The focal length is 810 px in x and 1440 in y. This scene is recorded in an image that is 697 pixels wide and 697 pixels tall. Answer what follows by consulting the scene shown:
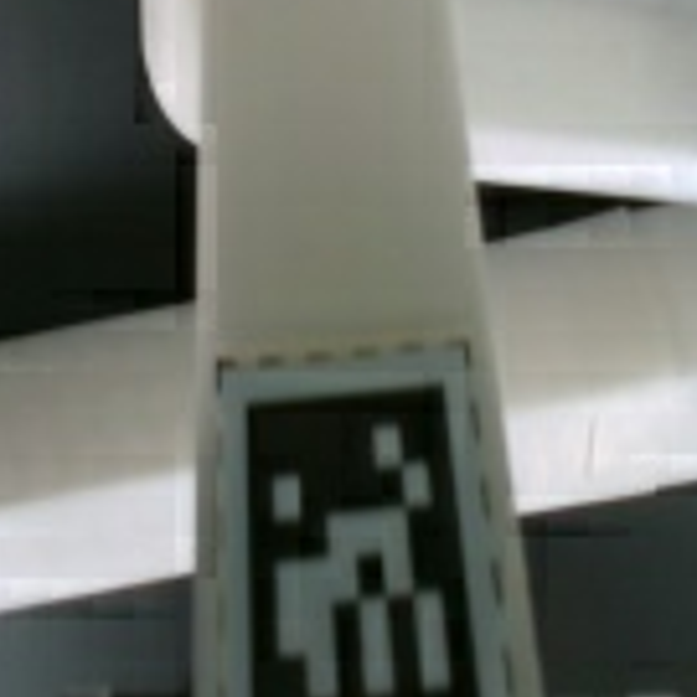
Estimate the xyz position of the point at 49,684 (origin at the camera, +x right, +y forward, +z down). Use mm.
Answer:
(-94, 252, 59)

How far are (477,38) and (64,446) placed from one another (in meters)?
0.102

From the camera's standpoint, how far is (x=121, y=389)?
18.4 cm

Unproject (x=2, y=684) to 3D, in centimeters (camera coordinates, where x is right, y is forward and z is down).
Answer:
(-10.8, 25.1, 5.9)

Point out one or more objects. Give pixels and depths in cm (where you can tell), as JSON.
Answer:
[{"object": "tabletop", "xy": [678, 322], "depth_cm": 17.9}, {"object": "held leg", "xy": [343, 271]}]

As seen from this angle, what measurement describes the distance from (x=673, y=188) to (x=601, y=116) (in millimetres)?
18

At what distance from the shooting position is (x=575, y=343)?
180 mm

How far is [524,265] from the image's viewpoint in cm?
19.0

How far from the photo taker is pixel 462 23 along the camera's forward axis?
162 millimetres

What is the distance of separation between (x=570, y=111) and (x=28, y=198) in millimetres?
116

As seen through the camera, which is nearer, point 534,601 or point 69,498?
point 69,498

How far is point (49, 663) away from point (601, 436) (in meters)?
0.168

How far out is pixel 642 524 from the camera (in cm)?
24.0

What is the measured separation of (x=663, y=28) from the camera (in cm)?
16.9

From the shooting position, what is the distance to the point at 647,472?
185mm

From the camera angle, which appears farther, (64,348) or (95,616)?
(95,616)

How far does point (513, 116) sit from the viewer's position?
159mm

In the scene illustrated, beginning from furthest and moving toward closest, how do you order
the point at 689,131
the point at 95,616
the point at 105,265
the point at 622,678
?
1. the point at 622,678
2. the point at 95,616
3. the point at 105,265
4. the point at 689,131
